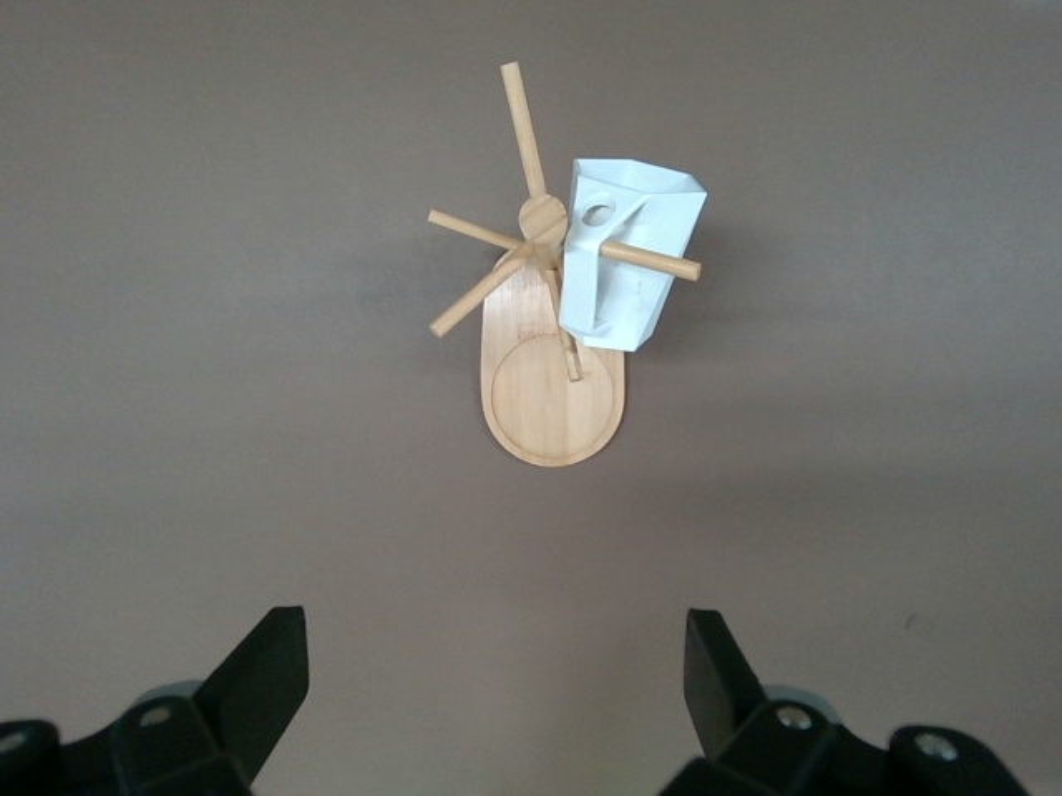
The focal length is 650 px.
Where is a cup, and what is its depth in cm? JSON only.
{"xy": [626, 274], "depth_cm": 36.7}
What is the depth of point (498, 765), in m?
0.672
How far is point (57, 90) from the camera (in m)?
0.618
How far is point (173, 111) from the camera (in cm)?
61.5
